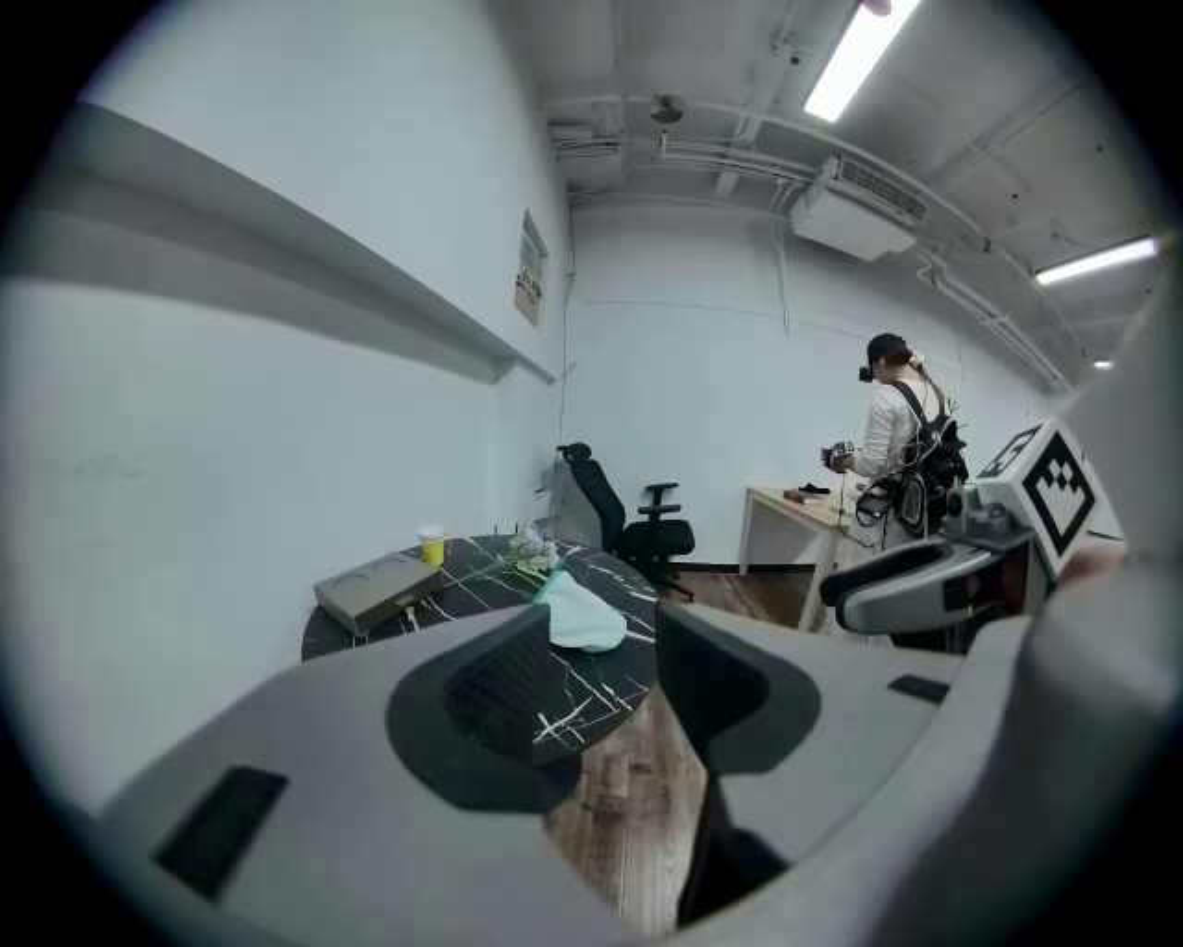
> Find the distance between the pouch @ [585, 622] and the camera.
46.0 centimeters
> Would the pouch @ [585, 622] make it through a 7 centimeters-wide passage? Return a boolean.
false
